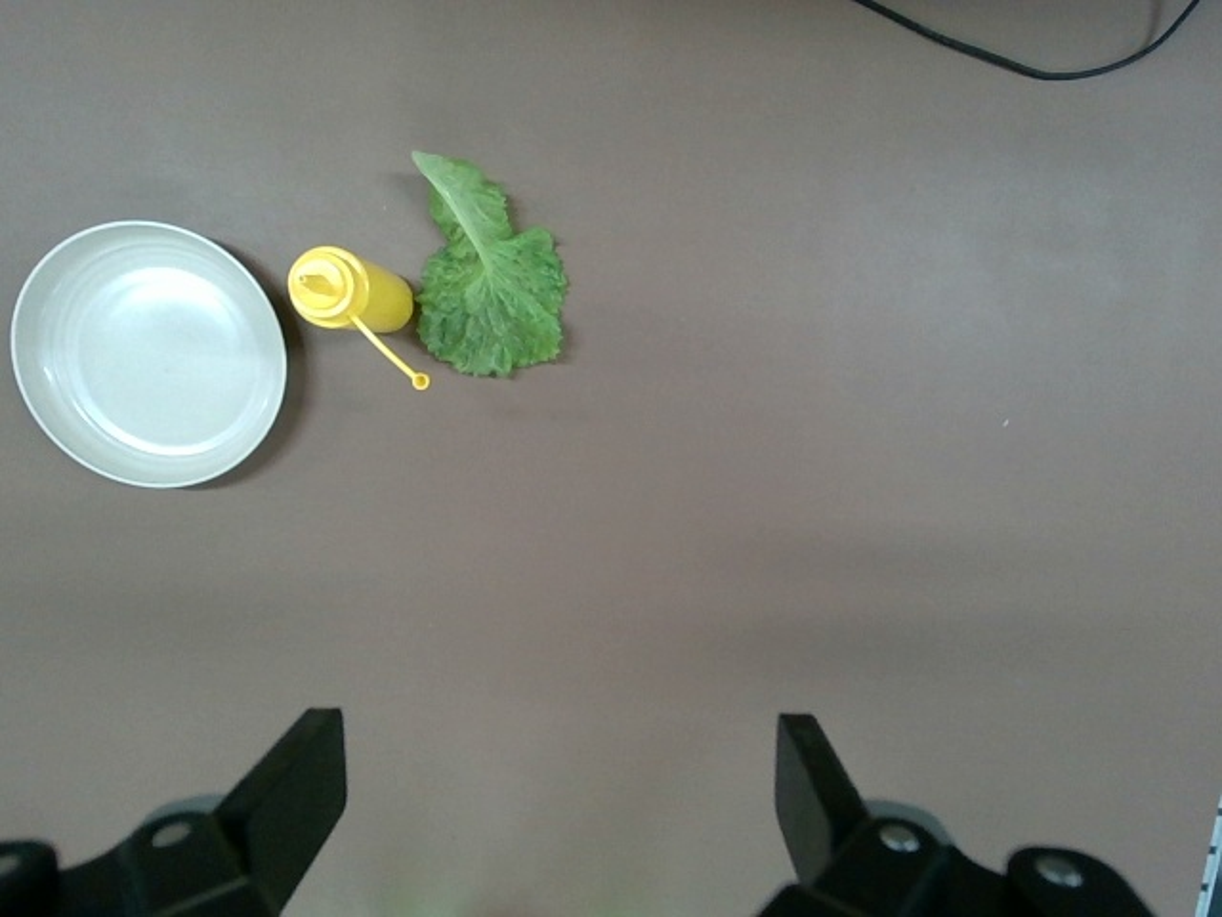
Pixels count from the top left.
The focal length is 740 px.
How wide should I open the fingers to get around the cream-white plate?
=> around 8 inches
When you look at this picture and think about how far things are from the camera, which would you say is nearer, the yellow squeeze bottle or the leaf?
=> the yellow squeeze bottle
